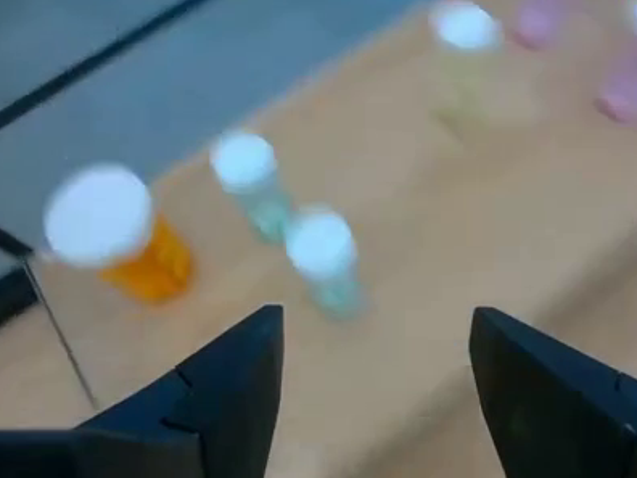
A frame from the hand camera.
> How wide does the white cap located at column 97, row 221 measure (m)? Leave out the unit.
0.047
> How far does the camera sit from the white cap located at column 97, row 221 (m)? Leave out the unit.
0.218
